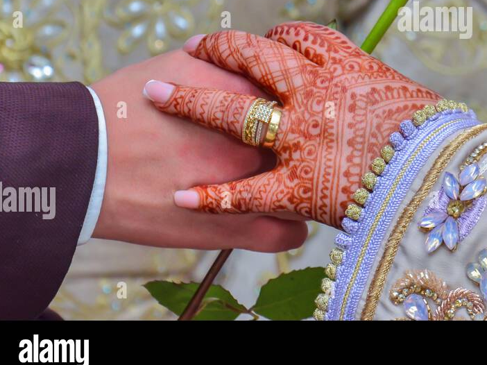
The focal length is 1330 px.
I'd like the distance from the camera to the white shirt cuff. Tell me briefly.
Somewhere near 0.711 m.

